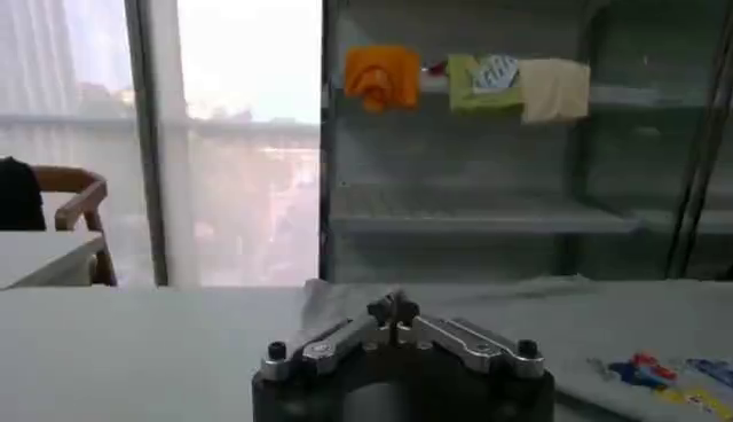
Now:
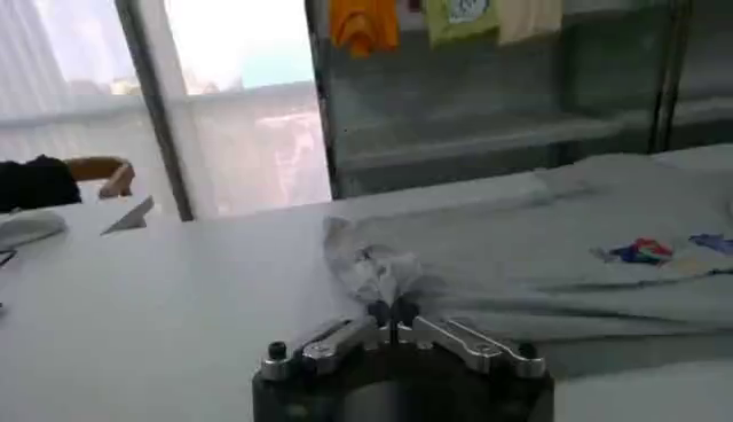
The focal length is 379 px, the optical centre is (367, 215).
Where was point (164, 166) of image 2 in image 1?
[144, 189]
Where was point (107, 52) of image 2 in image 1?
[108, 63]
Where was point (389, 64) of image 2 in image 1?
[401, 123]
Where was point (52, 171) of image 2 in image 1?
[16, 177]
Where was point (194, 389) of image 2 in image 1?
out of view
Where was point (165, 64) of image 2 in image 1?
[167, 85]
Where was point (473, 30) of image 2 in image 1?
[496, 103]
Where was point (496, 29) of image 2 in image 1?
[521, 106]
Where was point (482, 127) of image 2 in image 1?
[490, 204]
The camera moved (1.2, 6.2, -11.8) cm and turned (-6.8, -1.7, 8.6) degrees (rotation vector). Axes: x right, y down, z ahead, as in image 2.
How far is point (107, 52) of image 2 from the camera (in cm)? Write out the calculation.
In image 1: (108, 63)
Lens distortion: small
With the camera's turn undone = (108, 63) rotated by (6.8, 1.7, -8.6) degrees = (88, 54)
Parallax in x = 88 - 107 = -19 px
Pixels from centre = 88 - 367 = -279 px
Depth = (focal length · move right - pixels from centre · move ahead) / parallax = (379 · 1.2 - (-279) · (-11.8)) / (-19) = (454.8 - 3292.2) / (-19) = -2837.4 / (-19) = 149.3 cm
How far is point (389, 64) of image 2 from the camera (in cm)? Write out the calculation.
In image 1: (401, 123)
Lens distortion: small
With the camera's turn undone = (401, 123) rotated by (6.8, 1.7, -8.6) degrees = (396, 68)
Parallax in x = 396 - 389 = 7 px, too small to triangulate
Depth by eye ≈ 139.4 cm
